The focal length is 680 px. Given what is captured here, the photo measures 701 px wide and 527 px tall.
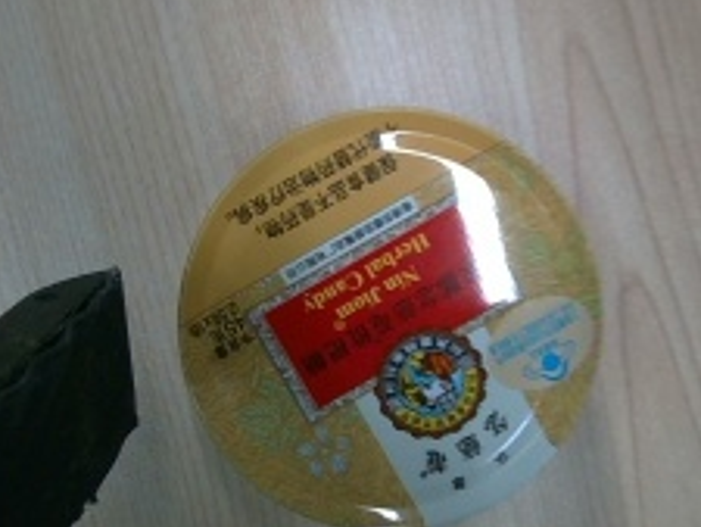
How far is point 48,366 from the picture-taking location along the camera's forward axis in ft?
0.239

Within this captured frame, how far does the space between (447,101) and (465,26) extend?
15 mm

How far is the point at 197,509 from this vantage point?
135 mm

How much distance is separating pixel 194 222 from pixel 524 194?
2.48 inches

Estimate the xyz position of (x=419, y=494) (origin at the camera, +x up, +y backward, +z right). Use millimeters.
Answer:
(-38, -111, 11)

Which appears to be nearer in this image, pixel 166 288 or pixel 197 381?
pixel 197 381

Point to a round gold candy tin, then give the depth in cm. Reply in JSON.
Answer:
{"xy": [391, 316], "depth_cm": 11.0}

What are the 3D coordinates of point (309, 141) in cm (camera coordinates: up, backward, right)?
(2.0, -11.1, -0.6)

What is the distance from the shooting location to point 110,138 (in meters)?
0.131

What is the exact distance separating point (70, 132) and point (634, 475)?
0.134 m

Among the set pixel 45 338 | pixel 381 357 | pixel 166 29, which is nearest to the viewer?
pixel 45 338

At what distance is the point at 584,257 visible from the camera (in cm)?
11.2

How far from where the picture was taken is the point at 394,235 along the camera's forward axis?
11.0 centimetres

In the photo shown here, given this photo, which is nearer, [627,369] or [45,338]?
[45,338]

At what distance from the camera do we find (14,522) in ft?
0.220

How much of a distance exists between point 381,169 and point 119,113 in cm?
5.5

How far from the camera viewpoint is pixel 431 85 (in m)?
0.134

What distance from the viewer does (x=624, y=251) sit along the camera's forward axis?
5.47 inches
